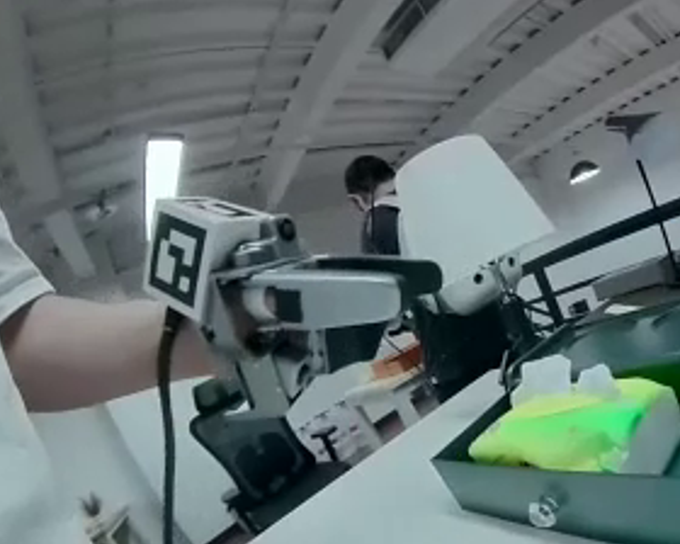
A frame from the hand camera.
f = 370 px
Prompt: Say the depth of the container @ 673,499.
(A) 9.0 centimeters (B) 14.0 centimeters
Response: (A) 9.0 centimeters

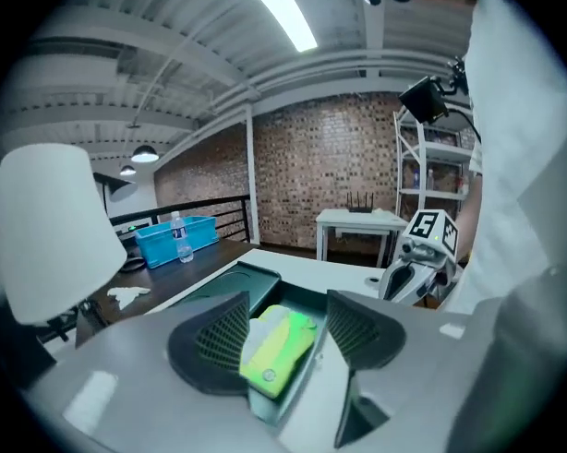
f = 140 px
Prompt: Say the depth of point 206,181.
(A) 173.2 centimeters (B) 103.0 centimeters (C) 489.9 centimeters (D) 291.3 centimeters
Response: (D) 291.3 centimeters

